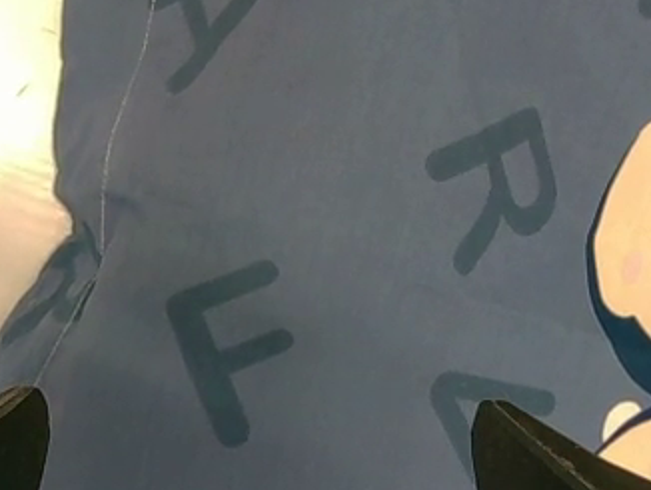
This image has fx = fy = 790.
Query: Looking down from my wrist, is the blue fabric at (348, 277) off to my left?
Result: No
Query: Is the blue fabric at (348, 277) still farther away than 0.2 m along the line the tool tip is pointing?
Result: No
